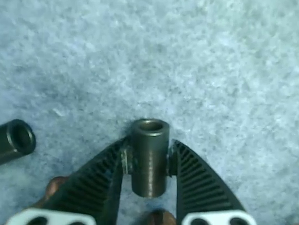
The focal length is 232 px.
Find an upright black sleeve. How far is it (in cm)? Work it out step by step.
Position in the image: (149, 155)
Edge pixels: (149, 119), (149, 197)
Span in the image = 197 - 119 = 78 px
Actual span ≈ 3.7 cm
Depth = focal length × actual span / span in the image = 232 × 3.7 / 78 = 11.0 cm
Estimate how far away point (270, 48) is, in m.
0.11
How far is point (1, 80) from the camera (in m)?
0.11
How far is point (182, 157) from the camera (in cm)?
10.5
